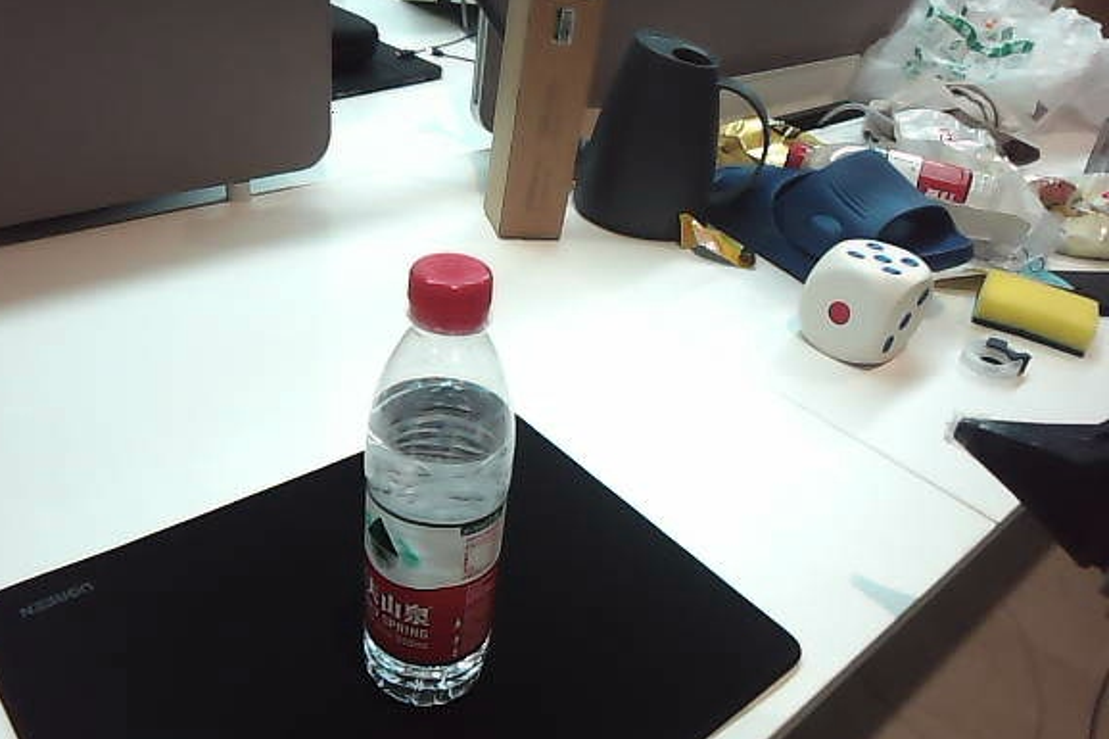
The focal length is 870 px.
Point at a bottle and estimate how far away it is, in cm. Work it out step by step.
Location: (442, 429)
Endpoints: (365, 470), (507, 488)
Size in pixels = √((507 − 365)² + (488 − 470)²) = 143 px
Actual size ≈ 6.1 cm
Distance from the camera = focal length × actual size / size in pixels = 870 × 6.1 / 143 = 37.1 cm
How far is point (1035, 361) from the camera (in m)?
0.804
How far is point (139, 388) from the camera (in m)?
0.609
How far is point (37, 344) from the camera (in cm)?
63.3
